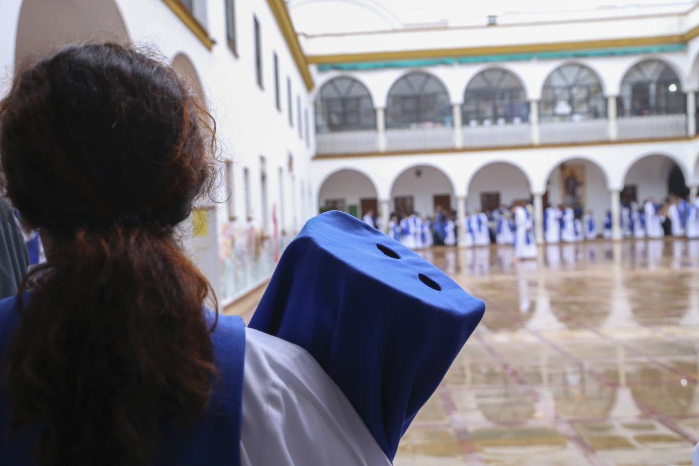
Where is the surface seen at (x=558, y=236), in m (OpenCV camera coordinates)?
(8.58, 0.16, 26.50)

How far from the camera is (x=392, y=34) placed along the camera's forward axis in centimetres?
2480

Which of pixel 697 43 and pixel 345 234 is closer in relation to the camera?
pixel 345 234

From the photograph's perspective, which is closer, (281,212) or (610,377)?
(610,377)

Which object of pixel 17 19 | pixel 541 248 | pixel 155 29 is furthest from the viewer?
pixel 541 248

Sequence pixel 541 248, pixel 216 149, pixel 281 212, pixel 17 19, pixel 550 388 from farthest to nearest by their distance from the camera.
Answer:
1. pixel 541 248
2. pixel 281 212
3. pixel 550 388
4. pixel 17 19
5. pixel 216 149

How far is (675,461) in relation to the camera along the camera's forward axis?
340 cm

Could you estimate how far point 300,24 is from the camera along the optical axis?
102ft

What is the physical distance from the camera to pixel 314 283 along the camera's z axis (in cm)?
110

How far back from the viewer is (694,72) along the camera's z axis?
24203 millimetres

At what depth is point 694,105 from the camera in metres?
24.3

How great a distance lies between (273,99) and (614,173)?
1527 cm

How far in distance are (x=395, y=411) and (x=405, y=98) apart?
25984 millimetres

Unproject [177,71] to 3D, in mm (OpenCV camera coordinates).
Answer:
(-283, -266, 1064)

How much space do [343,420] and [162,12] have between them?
6.52 meters

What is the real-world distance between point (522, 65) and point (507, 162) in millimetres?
4257

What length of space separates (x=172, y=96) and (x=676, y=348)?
20.1ft

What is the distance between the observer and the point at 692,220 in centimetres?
2325

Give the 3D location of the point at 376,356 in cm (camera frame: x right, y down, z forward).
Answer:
(4, 20, 105)

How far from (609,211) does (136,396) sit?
29.2m

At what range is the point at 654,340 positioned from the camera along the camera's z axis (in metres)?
6.31

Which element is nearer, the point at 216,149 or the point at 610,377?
the point at 216,149

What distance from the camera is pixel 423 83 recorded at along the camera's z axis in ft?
85.8
